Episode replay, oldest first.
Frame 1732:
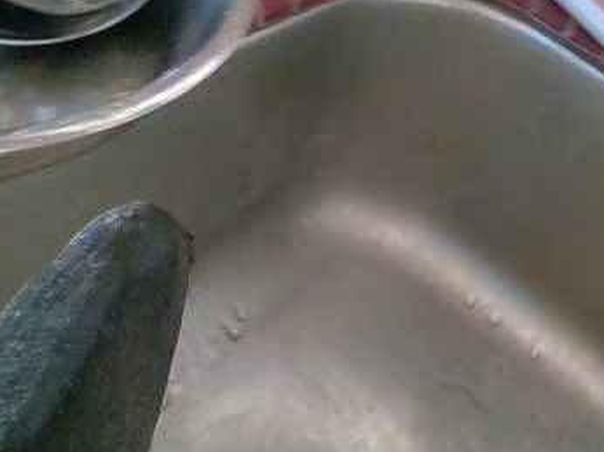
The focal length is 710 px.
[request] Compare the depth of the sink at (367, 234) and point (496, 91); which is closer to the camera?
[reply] Point (496, 91).
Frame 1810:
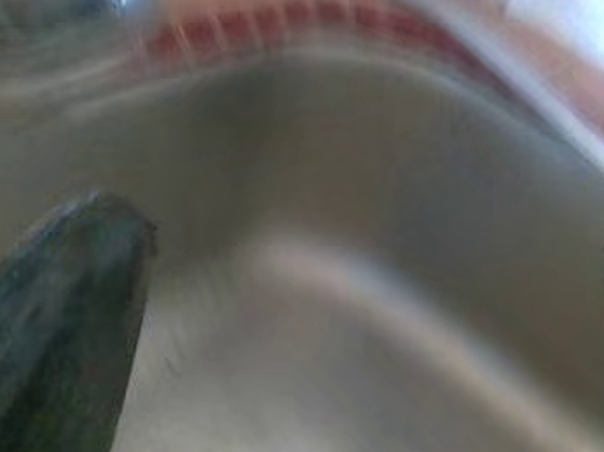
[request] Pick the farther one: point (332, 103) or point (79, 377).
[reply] Point (332, 103).
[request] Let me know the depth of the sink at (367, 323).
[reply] Around 37.8 centimeters.
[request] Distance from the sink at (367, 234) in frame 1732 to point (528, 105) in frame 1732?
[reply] Around 11.0 centimeters.
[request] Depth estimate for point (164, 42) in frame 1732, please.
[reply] Around 20.6 centimeters.
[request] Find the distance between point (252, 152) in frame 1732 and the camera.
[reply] Around 30.9 centimeters.
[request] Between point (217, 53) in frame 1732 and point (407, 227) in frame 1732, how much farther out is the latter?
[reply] Around 19.7 centimeters.
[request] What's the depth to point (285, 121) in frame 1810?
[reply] Around 33.6 centimeters.
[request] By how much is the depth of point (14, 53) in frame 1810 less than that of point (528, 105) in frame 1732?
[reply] 8.3 centimeters.
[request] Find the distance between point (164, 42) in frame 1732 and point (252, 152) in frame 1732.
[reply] Around 10.7 centimeters.
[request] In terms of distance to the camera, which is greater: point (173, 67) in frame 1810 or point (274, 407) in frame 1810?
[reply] Point (274, 407) in frame 1810.
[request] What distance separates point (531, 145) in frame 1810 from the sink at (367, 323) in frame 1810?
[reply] Around 13.1 centimeters.
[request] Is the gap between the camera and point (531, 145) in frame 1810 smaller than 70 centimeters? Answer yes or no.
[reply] Yes.
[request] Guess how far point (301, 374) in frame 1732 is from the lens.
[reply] Around 33.5 centimeters.
